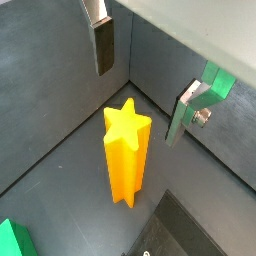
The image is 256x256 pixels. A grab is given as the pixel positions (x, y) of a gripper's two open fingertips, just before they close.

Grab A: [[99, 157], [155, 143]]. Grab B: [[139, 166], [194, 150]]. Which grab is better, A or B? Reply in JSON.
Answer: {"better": "A", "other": "finger_hits_object"}

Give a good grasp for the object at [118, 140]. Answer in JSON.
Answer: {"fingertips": [[96, 142], [157, 143]]}

